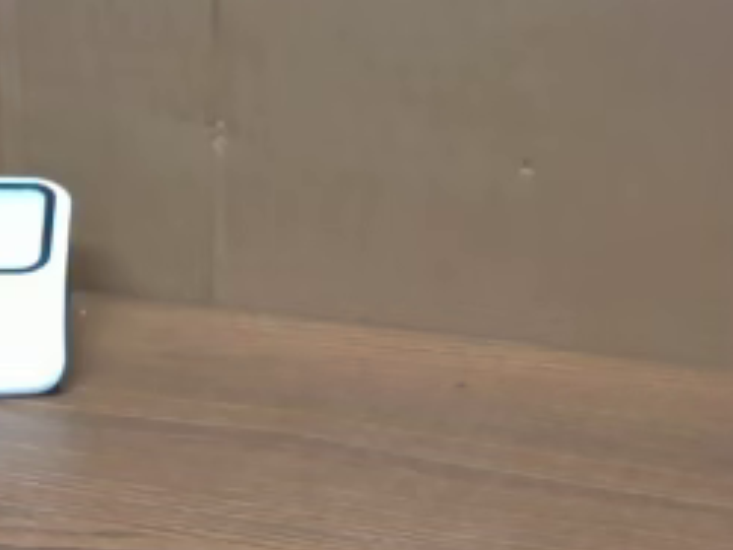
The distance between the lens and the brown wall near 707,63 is 56.1 cm.
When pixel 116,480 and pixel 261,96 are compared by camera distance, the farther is pixel 261,96.
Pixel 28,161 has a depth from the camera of 63.7 cm.
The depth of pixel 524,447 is 50.8 cm.
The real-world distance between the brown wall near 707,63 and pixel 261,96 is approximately 26.0 cm.
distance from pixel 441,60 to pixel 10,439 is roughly 32.5 cm
